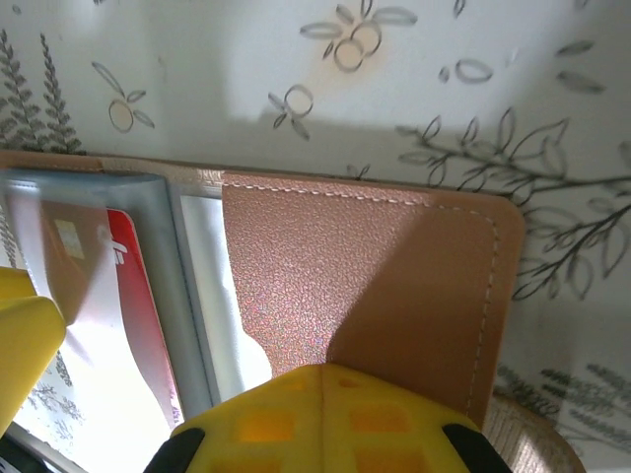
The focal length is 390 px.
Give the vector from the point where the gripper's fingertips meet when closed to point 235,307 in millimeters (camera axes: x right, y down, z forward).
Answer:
(-23, -17, 6)

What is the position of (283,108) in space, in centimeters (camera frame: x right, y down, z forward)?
(-0.7, -2.5, 7.5)

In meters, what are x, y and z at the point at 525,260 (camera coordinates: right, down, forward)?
(0.035, 0.004, 0.064)

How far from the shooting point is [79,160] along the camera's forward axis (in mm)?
109

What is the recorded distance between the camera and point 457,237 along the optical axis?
0.066 meters

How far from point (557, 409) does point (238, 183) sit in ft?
0.254

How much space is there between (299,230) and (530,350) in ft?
0.161

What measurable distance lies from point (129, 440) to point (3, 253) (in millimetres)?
98

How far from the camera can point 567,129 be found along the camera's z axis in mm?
55

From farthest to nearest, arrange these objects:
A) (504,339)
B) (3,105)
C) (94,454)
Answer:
(94,454), (3,105), (504,339)

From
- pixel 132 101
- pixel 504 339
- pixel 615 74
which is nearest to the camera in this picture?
pixel 615 74

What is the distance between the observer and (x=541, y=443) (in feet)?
0.242

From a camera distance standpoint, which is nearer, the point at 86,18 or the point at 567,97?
the point at 567,97

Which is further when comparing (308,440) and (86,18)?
(86,18)

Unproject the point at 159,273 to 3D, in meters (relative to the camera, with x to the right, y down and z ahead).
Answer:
(-0.041, 0.010, 0.098)

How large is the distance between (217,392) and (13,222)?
3.24 inches

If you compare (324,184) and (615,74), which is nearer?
(615,74)

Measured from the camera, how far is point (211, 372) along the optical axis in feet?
0.384

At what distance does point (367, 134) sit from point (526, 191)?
2.8 cm

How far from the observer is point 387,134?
67 mm

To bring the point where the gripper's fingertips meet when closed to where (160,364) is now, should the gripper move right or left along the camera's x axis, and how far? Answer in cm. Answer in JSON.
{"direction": "left", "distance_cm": 4.6}

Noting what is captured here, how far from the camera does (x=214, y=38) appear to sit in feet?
0.249

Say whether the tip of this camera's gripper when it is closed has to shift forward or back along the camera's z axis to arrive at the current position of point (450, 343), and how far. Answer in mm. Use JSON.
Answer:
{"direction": "back", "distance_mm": 20}

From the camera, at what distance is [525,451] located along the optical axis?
0.249 ft

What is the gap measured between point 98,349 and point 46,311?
2.1 centimetres

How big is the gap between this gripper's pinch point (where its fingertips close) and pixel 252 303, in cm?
2.6

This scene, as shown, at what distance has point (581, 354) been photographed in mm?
66
